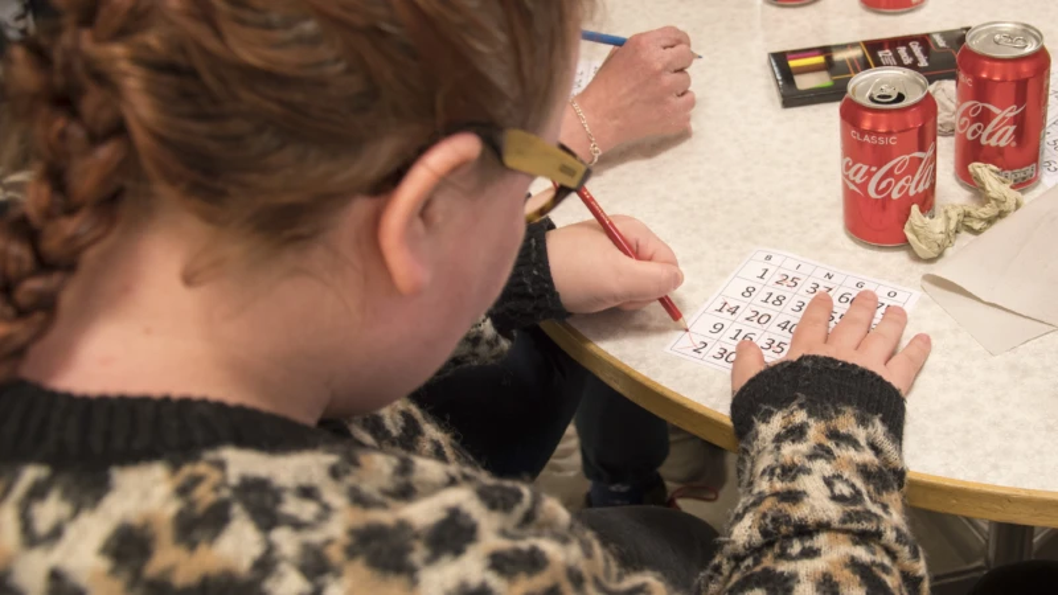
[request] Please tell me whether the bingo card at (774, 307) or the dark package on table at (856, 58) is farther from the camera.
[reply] That would be the dark package on table.
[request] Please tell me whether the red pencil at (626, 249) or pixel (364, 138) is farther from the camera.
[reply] That would be the red pencil at (626, 249).
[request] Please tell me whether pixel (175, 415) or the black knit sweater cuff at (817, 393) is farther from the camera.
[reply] That would be the black knit sweater cuff at (817, 393).
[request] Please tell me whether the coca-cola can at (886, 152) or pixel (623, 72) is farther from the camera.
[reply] That would be pixel (623, 72).
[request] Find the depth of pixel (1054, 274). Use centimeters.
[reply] I'd estimate 98.5 centimeters.
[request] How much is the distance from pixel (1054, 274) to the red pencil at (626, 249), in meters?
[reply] Looks like 0.278 meters.
